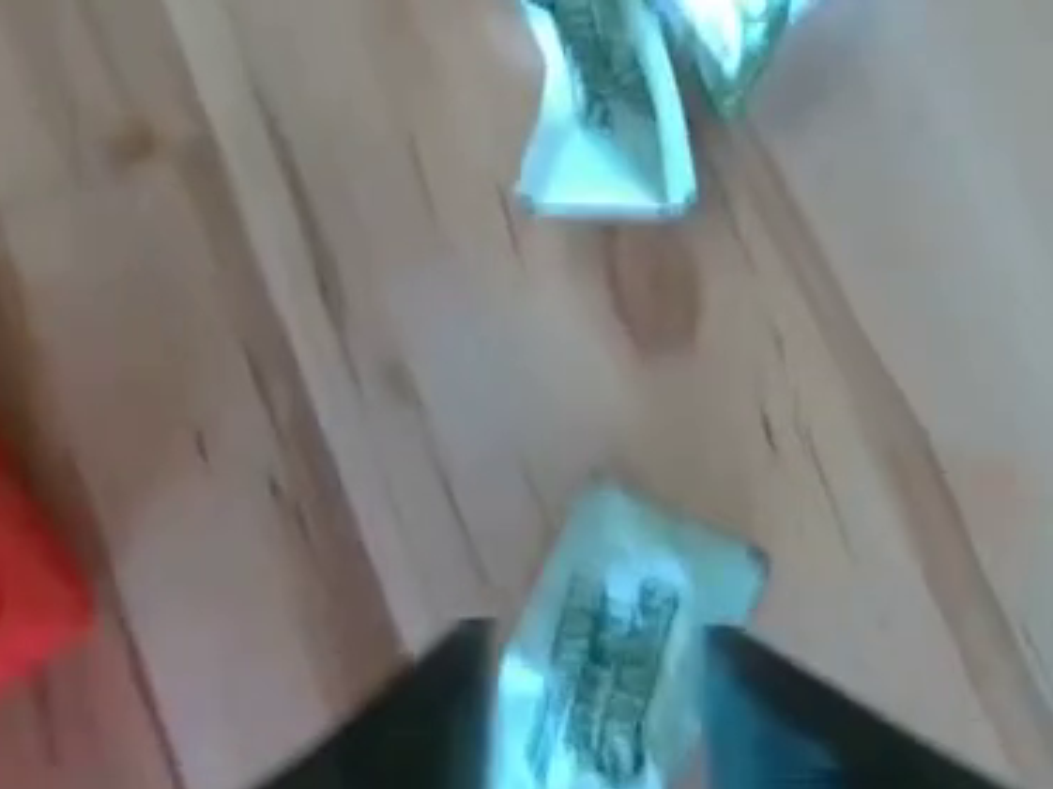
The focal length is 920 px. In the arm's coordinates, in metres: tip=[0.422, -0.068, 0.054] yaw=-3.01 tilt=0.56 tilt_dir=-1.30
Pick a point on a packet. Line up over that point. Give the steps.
Packet: at (648, 579)
Where the gripper would land: (612, 682)
Offset right in the image ≈ 0.005 m
Offset up in the image ≈ 0.015 m
Image right, in the arm's axes = (cos(yaw), sin(yaw)) = (cos(-3.01), sin(-3.01)) = (-0.991, -0.131)
Image up, in the arm's axes = (-sin(yaw), cos(yaw)) = (0.131, -0.991)
Move = offset right * image right + offset up * image up = 0.005 * (-0.991, -0.131) + 0.015 * (0.131, -0.991) = (-0.003, -0.016) m
New position = tip + move = (0.422, -0.068) + (-0.003, -0.016) = (0.419, -0.084) m
Distance to move = sqrt((-0.003)^2 + (-0.016)^2) = 0.016 m
Already lined up (within 0.02 m)? 0.016 < 0.02, so yes
